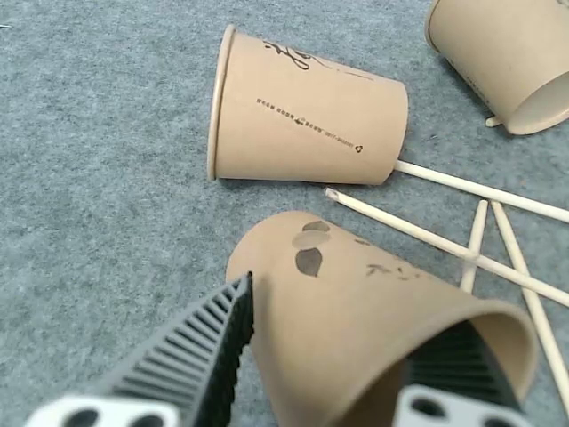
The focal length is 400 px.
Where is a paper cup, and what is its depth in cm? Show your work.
Pixel: (297, 116)
Edges: (212, 101), (405, 123)
Apparent size = √((405 − 212)² + (123 − 101)²) = 194 px
Real size ≈ 8.6 cm
Depth = focal length × real size ÷ apparent size = 400 × 8.6 ÷ 194 = 17.7 cm
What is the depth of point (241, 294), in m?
0.12
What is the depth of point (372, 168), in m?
0.19
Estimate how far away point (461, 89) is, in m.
0.27
